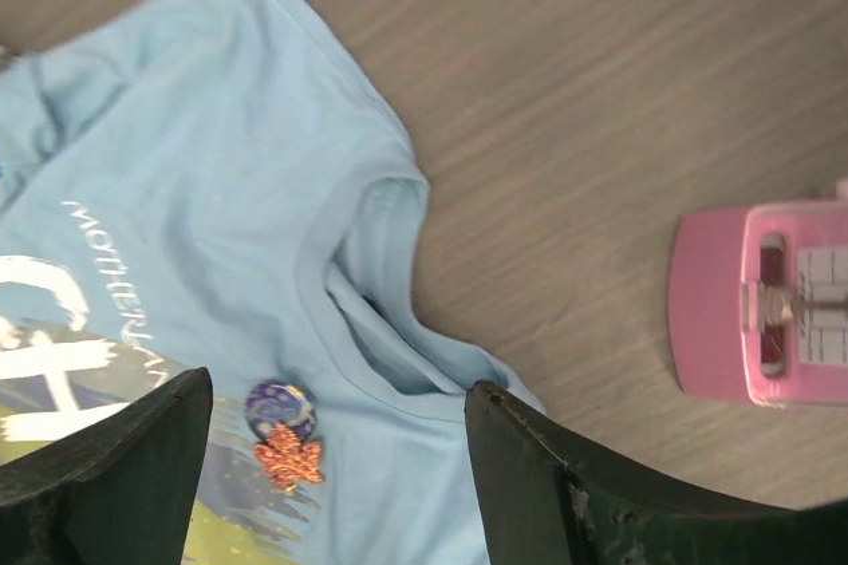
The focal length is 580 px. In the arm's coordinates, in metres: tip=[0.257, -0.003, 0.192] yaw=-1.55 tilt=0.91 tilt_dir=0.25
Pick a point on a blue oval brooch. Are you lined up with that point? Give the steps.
Blue oval brooch: at (277, 405)
Where the gripper would land if it went straight down: (432, 352)
Error right in the picture ≈ -0.092 m
Error up in the picture ≈ -0.032 m
Picture right, in the arm's axes = (cos(yaw), sin(yaw)) = (cos(-1.55), sin(-1.55)) = (0.021, -1.000)
Picture up, in the arm's axes = (-sin(yaw), cos(yaw)) = (1.000, 0.021)
Move = error right × picture right + error up × picture up = -0.092 × (0.021, -1.000) + (-0.032) × (1.000, 0.021) = (-0.034, 0.091) m
Target = tip + move = (0.257, -0.003) + (-0.034, 0.091) = (0.223, 0.088) m
Length of the move = √((-0.034)² + 0.091²) = 0.097 m
Lined up (within 0.02 m)? 0.097 ≥ 0.02, so no
